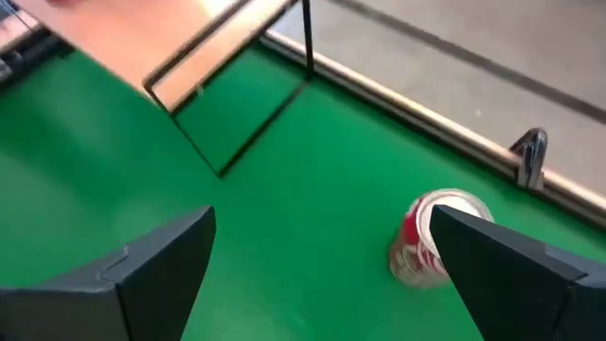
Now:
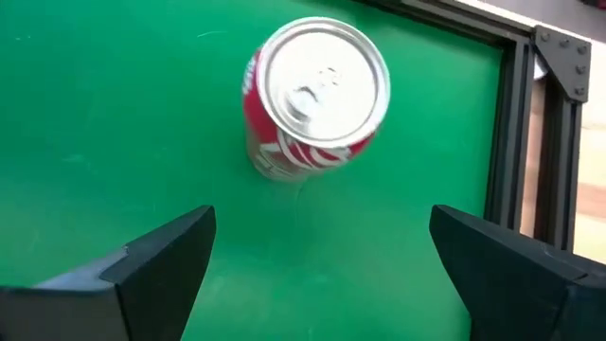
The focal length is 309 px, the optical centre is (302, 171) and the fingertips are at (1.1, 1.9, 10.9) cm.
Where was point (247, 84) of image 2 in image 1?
[410, 211]
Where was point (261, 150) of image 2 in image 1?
[403, 249]
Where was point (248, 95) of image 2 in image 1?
[408, 217]
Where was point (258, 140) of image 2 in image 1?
[404, 243]
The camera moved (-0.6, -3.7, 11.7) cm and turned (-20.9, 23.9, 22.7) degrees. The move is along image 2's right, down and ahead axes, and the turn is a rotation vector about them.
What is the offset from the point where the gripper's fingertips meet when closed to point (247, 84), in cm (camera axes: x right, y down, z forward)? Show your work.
Match in image 1: (410, 211)
Lens distortion: small
Corrected for the turn = (410, 211) rotated by (20.9, -23.9, -22.7) degrees = (265, 80)
Parallax in x = 265 - 247 = 18 px
Pixels from centre = 265 - 302 = -37 px
Depth = (focal length * move right - pixels from centre * move ahead) / parallax = (309 * (-0.6) - (-37) * 11.7) / 18 = (-185.4 - (-432.9)) / 18 = 247.5 / 18 = 13.8 cm
Right of the camera = (x - centre x) * depth / focal length = (247 - 302) * 13.8 / 309 = -2.5 cm
Down from the camera = (y - centre y) * depth / focal length = (84 - 171) * 13.8 / 309 = -3.9 cm
Offset = (right, down, depth) - fingertips = (-2.5, -3.9, 13.8) - (1.1, 1.9, 10.9) = (-3.6, -5.8, 2.9) cm
Between the fingers? no
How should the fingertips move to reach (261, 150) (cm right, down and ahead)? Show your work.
Match in image 1: (403, 249)
Lens distortion: small
Corrected for the turn = (403, 249) rotated by (20.9, -23.9, -22.7) degrees = (271, 117)
Parallax in y = 117 - 150 = -33 px
Pixels from centre = 117 - 171 = -54 px
Depth = (focal length * move down - pixels from centre * move ahead) / parallax = (309 * (-3.7) - (-54) * 11.7) / (-33) = (-1143.3 - (-631.8)) / (-33) = -511.5 / (-33) = 15.5 cm
Right of the camera = (x - centre x) * depth / focal length = (261 - 302) * 15.5 / 309 = -2.1 cm
Down from the camera = (y - centre y) * depth / focal length = (150 - 171) * 15.5 / 309 = -1.1 cm
Offset = (right, down, depth) - fingertips = (-2.1, -1.1, 15.5) - (1.1, 1.9, 10.9) = (-3.2, -3.0, 4.6) cm
Between the fingers? no
